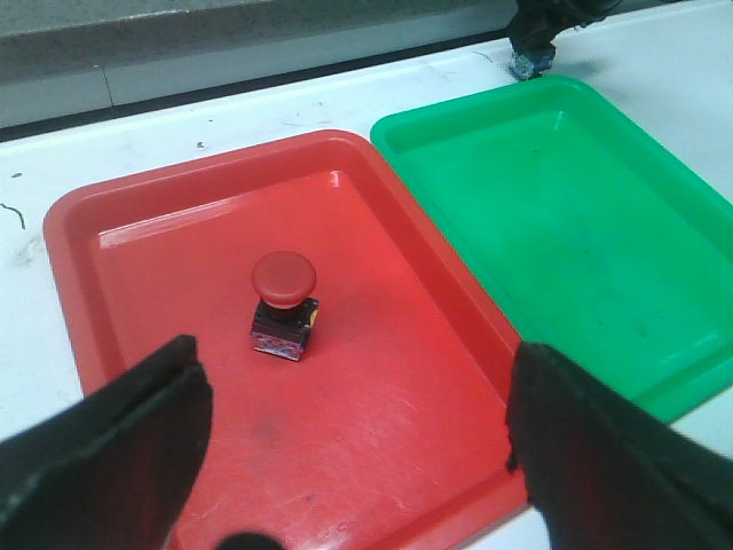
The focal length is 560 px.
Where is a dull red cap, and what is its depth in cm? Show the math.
Pixel: (283, 277)
Edge pixels: (261, 297), (306, 259)
Size in the image = √((306 - 261)² + (297 - 259)²) = 59 px
Real size ≈ 3.6 cm
Distance from the camera = focal length · real size / size in the image = 560 · 3.6 / 59 = 34.2 cm
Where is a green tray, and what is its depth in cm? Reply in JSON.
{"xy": [593, 237], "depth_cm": 48.7}
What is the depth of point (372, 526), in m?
0.318
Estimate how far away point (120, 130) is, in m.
0.506
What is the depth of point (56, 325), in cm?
37.6
